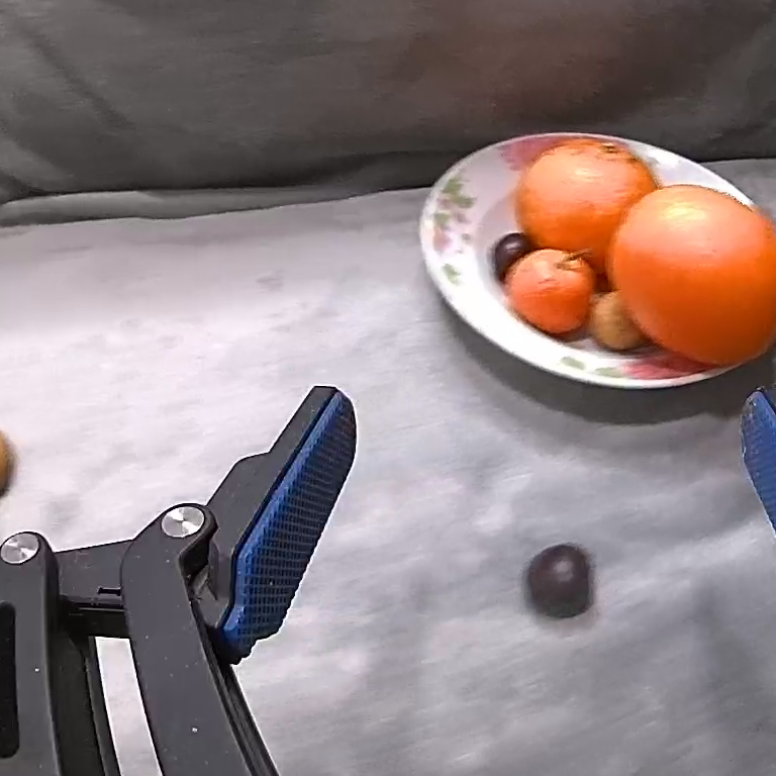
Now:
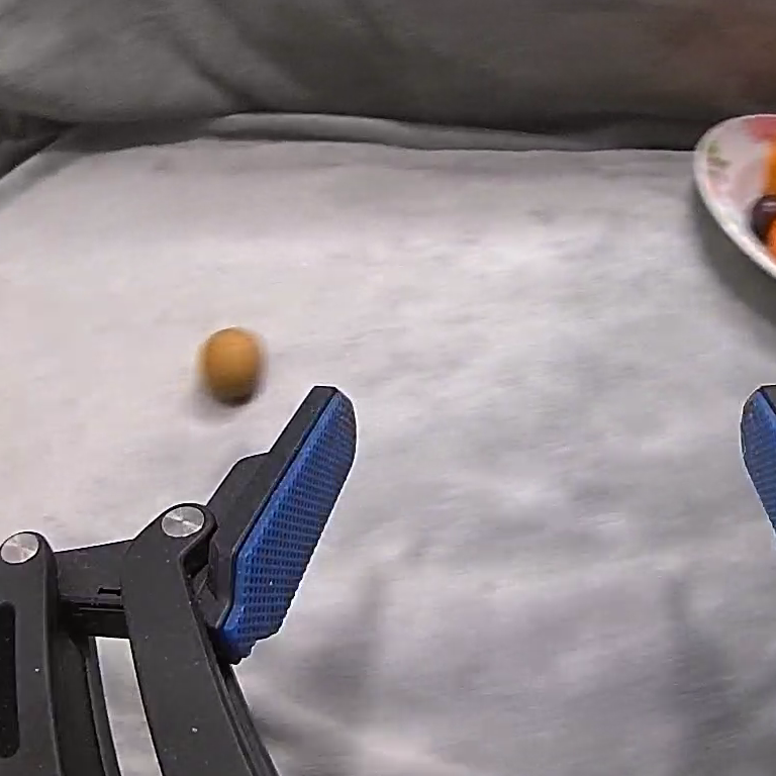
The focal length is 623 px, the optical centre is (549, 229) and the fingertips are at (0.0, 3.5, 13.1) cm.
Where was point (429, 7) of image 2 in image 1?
[144, 78]
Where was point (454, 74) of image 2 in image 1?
[186, 139]
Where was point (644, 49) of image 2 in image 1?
[367, 87]
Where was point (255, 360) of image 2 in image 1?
[6, 456]
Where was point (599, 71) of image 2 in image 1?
[326, 117]
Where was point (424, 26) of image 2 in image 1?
[145, 98]
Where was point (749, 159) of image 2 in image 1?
[502, 191]
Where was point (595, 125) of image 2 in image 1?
[343, 171]
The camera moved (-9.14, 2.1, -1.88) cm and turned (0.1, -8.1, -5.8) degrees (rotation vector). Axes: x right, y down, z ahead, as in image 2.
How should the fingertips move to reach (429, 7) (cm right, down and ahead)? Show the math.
Same point in image 1: (144, 78)
Lens distortion: too large to triangulate
Estimated depth: about 29.8 cm
Right of the camera: about -6.1 cm
Down from the camera: about -11.2 cm
Offset = (right, down, depth) - fingertips = (-6.1, -11.2, 29.8) - (0.0, 3.5, 13.1) = (-6.1, -14.7, 16.7) cm
If I closed now, would that point be between the fingertips? no
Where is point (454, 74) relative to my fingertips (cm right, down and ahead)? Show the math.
Same point in image 1: (186, 139)
Lens distortion: too large to triangulate
Estimated depth: about 32.8 cm
Right of the camera: about -5.2 cm
Down from the camera: about -8.4 cm
Offset = (right, down, depth) - fingertips = (-5.2, -8.4, 32.8) - (0.0, 3.5, 13.1) = (-5.2, -11.9, 19.7) cm
If I closed now, would that point be between the fingertips? no
